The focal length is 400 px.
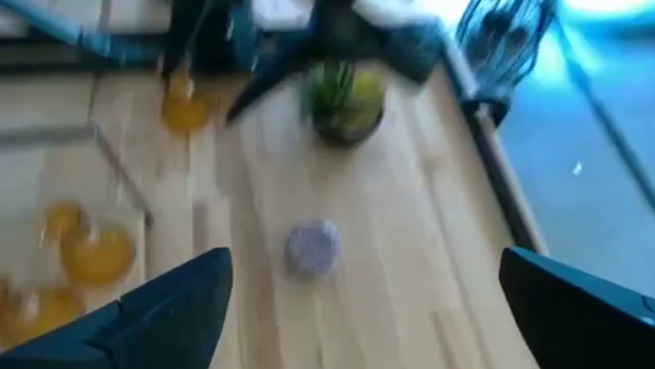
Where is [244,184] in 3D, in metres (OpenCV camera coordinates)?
(-0.109, 0.000, 0.523)

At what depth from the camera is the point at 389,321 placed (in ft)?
1.495

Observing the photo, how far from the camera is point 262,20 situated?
0.657 meters

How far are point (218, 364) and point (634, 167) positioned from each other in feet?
6.766

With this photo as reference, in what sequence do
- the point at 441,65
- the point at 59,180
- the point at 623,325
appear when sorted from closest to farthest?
the point at 623,325
the point at 59,180
the point at 441,65

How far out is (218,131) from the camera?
56.0 centimetres

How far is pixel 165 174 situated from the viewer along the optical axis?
1.698 feet

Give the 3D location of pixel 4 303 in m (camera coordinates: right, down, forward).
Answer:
(-0.246, 0.090, 0.301)

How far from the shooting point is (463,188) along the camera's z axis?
1.835ft

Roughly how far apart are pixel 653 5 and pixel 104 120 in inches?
126.09

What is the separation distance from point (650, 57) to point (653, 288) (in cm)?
145.1

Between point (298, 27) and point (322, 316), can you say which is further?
point (298, 27)

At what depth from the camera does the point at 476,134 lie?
60.2 cm

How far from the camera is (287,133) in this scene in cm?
57.2

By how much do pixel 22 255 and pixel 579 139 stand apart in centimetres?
207.9

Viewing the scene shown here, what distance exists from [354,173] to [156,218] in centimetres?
26.2

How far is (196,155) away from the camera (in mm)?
537

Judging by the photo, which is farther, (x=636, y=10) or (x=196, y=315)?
(x=636, y=10)

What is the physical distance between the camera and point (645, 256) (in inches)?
60.47

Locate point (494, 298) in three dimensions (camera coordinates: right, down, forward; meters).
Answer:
(0.208, 0.142, 0.483)

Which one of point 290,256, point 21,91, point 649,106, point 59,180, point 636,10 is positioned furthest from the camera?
point 636,10

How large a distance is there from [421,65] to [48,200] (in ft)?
1.577

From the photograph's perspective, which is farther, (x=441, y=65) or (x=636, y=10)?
(x=636, y=10)
